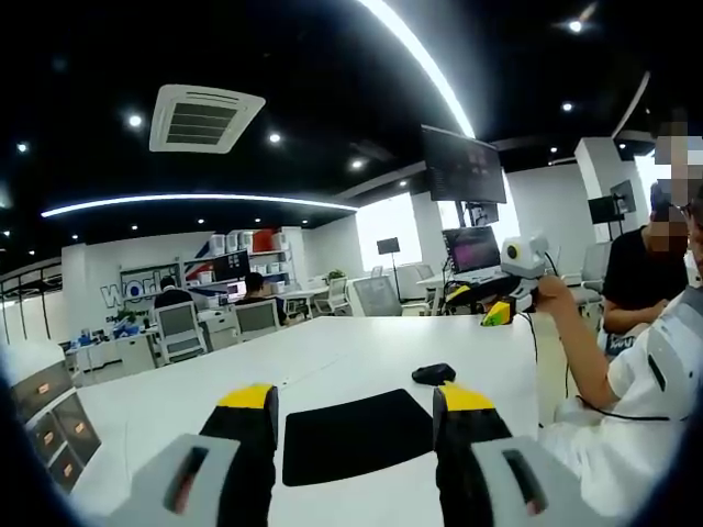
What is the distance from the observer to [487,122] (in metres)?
2.39

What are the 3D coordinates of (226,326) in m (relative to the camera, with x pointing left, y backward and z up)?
(1.527, -2.397, -0.568)

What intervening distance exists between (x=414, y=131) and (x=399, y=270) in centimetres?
337.6

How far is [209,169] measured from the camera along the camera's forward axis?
9.110 ft

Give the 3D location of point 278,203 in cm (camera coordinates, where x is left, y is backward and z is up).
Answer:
(179.0, -494.9, 173.0)

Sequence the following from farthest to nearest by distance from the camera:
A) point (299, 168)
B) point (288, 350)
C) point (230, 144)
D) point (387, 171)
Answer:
point (387, 171), point (299, 168), point (230, 144), point (288, 350)

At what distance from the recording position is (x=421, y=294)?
5256 mm

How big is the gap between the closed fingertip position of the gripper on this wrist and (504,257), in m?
0.34

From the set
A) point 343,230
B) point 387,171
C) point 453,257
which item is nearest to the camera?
point 453,257

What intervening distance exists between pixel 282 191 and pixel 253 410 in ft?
16.37

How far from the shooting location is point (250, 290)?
2102 millimetres

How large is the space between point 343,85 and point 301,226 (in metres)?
5.06

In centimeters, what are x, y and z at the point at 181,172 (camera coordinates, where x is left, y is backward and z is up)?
(266.7, -252.0, 161.9)

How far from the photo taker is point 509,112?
6.704 feet

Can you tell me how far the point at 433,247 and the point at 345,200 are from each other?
2.46 meters

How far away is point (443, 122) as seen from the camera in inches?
101.35

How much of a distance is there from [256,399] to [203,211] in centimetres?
544.6

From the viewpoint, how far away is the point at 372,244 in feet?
19.35

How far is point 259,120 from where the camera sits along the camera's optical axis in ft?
6.77

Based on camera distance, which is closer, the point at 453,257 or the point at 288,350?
the point at 288,350

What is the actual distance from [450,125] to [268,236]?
190.83 inches

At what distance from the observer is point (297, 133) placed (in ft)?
8.40

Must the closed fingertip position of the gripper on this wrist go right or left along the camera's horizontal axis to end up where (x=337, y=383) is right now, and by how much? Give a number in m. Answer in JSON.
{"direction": "left", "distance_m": 0.043}

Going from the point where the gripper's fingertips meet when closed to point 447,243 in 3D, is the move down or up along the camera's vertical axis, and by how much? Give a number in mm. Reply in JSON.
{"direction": "up", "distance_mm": 215}

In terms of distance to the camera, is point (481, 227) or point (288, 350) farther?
point (481, 227)

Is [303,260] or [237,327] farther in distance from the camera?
[303,260]

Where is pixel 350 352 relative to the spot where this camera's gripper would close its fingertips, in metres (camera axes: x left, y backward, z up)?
(0.014, -0.622, -0.198)
